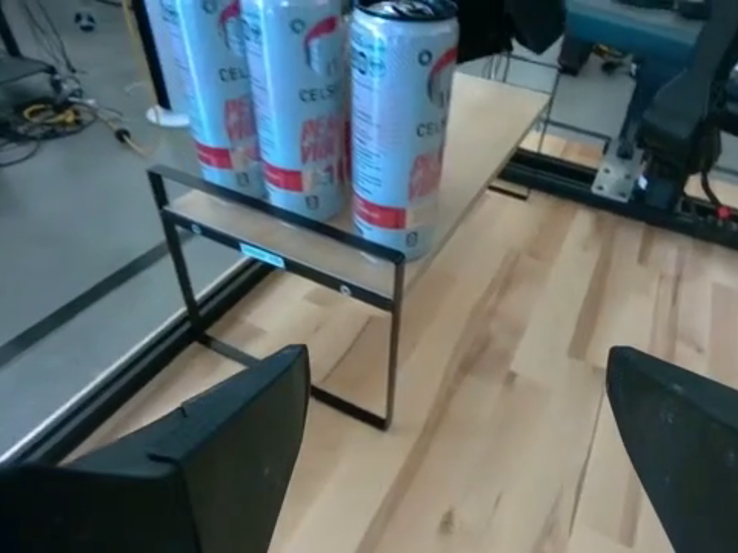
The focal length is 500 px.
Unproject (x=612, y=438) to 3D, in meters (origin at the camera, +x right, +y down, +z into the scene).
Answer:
(0.205, 0.137, 0.398)

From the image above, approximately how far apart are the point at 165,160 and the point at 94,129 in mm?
506

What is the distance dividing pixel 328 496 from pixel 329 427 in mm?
58

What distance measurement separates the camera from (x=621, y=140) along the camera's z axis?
2.436 feet

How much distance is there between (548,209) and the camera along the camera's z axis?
65.2cm

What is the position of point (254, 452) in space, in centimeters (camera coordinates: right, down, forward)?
(-1.8, 2.7, 7.9)

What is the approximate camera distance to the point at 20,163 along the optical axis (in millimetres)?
2360

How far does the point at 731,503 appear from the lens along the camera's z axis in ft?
0.215

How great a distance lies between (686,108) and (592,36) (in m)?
0.454

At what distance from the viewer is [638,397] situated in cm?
8.9

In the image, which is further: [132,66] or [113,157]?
[132,66]

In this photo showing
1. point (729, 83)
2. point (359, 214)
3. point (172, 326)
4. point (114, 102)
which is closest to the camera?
point (359, 214)

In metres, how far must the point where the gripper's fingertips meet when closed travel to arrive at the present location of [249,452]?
0.050

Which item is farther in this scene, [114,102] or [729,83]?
[114,102]

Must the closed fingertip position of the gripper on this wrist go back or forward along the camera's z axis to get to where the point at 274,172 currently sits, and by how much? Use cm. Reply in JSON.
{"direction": "forward", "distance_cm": 23.9}

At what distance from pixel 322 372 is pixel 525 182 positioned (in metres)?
0.419

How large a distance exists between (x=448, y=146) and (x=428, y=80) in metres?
0.217

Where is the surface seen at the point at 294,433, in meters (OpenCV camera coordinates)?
(-0.014, 0.030, 0.096)

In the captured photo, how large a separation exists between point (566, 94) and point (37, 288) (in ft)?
9.793

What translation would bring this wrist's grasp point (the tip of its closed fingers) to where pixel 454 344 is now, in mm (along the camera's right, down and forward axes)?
(63, 46, 369)

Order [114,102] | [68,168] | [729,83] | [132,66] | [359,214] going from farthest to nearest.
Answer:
[132,66] > [114,102] > [68,168] > [729,83] > [359,214]

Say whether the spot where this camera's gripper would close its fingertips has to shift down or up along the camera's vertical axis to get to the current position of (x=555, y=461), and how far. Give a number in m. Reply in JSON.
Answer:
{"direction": "down", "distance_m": 0.129}

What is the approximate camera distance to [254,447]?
0.260 feet

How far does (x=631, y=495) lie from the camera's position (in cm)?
36.2

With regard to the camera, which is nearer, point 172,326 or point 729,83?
point 172,326

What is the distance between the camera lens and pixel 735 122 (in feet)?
2.564

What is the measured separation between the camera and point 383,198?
0.308 meters
